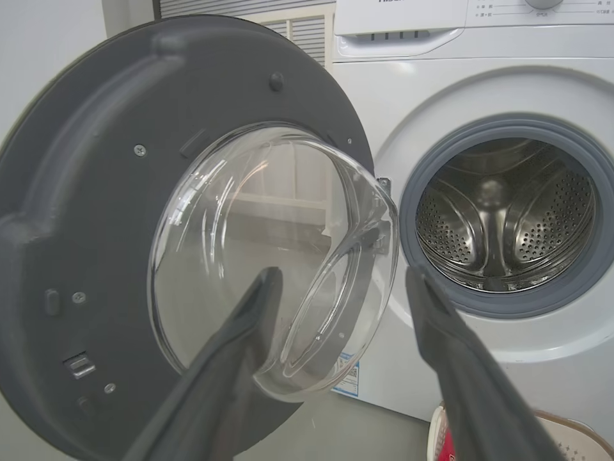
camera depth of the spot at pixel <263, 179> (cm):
28.6
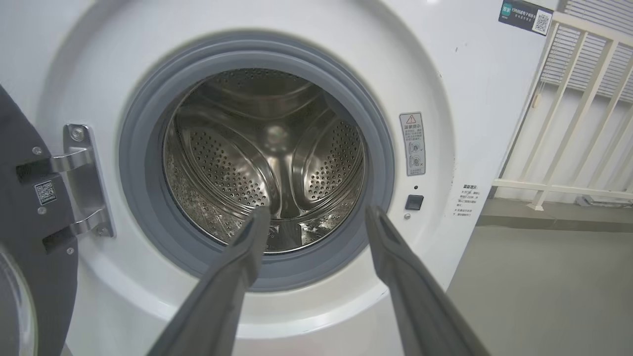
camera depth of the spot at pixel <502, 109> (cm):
27.8
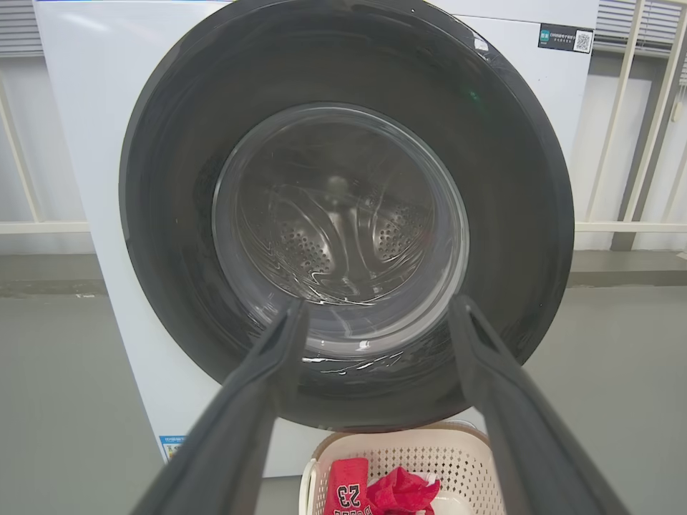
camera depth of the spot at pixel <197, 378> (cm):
53.1
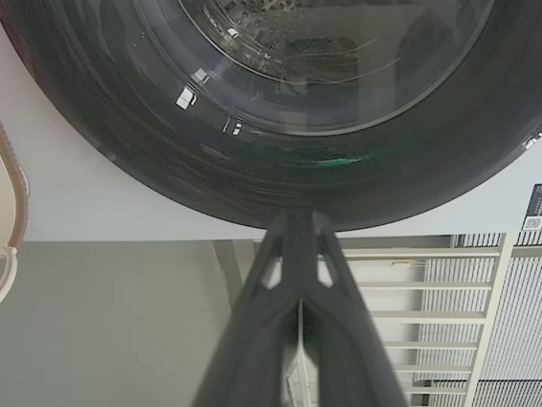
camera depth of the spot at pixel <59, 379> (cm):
83.4
